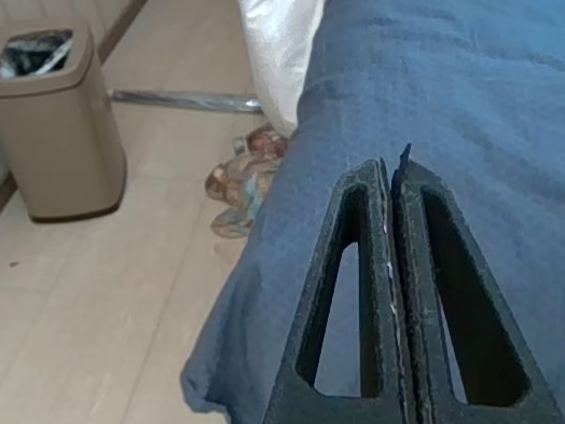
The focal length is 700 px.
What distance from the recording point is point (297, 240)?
0.370 meters

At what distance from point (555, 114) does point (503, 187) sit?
0.225 feet

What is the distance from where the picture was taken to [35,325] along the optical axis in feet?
3.098

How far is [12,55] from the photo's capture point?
1.049 metres

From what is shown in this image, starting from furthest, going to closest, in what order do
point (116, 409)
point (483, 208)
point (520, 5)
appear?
1. point (116, 409)
2. point (520, 5)
3. point (483, 208)

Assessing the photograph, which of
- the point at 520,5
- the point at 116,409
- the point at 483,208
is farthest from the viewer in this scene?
the point at 116,409

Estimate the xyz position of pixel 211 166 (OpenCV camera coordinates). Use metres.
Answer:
(-0.115, -0.075, 1.178)

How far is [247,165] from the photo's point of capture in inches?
44.57

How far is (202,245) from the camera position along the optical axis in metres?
1.043

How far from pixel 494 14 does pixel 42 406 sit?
2.210ft

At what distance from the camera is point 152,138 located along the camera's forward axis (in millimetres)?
1257

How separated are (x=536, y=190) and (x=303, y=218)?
12.2 cm

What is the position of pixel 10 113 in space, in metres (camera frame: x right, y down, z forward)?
(-0.372, -0.135, 0.992)

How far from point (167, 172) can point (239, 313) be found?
0.827m

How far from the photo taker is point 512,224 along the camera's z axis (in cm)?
35.2

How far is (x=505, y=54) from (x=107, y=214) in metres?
0.793

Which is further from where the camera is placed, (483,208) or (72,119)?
(72,119)

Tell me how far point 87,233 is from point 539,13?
77.9 centimetres

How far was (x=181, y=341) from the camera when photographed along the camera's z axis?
916 millimetres

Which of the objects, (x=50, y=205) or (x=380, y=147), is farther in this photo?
(x=50, y=205)

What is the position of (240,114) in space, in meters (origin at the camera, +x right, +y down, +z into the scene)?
(-0.072, -0.171, 1.255)

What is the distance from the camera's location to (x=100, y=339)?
923mm

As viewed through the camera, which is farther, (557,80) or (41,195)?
(41,195)
